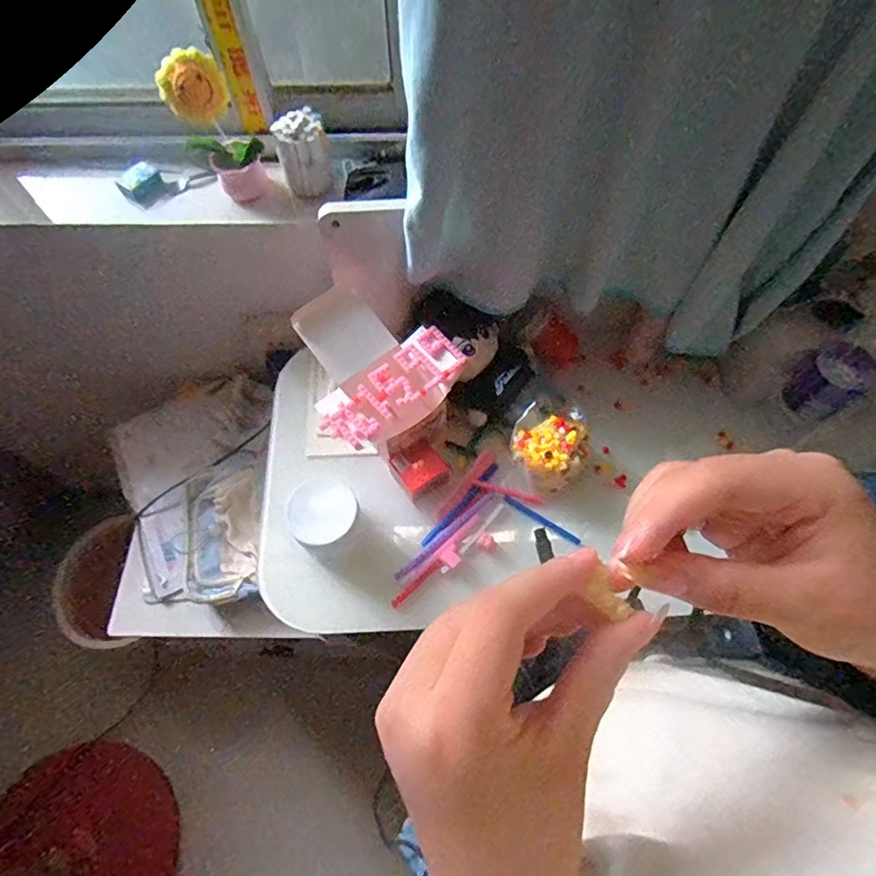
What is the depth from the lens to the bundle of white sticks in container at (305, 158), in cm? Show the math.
Edges: (291, 110), (317, 199)
Physical span parallel to the image plane ≈ 10.6 cm
Span in the image = √((317 − 291)² + (199 − 110)²) = 93 px
Focal length ≈ 530 px
Depth = focal length × physical span ÷ span in the image = 530 × 10.6 ÷ 93 = 60.4 cm
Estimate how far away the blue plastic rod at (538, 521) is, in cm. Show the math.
Edges: (503, 497), (582, 545)
Physical span parallel to the image plane ≈ 11.0 cm
Span in the image = √((582 − 503)² + (545 − 497)²) = 92 px
Depth = focal length × physical span ÷ span in the image = 530 × 11.0 ÷ 92 = 63.4 cm
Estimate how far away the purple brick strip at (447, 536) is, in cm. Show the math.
Edges: (395, 579), (491, 493)
Physical span parallel to the image plane ≈ 15.0 cm
Span in the image = √((491 − 395)² + (579 − 493)²) = 129 px
Depth = focal length × physical span ÷ span in the image = 530 × 15.0 ÷ 129 = 61.6 cm
